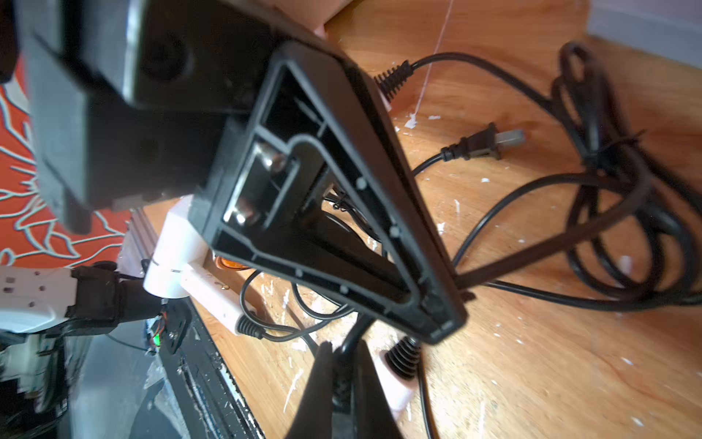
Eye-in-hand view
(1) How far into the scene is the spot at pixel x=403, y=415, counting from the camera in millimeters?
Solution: 194 millimetres
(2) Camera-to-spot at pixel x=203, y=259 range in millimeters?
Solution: 372 millimetres
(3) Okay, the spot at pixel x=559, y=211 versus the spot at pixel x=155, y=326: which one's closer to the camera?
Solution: the spot at pixel x=559, y=211
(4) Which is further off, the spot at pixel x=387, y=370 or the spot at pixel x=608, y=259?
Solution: the spot at pixel x=387, y=370
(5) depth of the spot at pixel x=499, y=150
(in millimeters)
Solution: 181 millimetres
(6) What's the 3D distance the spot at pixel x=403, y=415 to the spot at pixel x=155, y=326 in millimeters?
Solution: 473 millimetres
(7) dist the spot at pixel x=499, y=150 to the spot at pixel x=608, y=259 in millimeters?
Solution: 88 millimetres
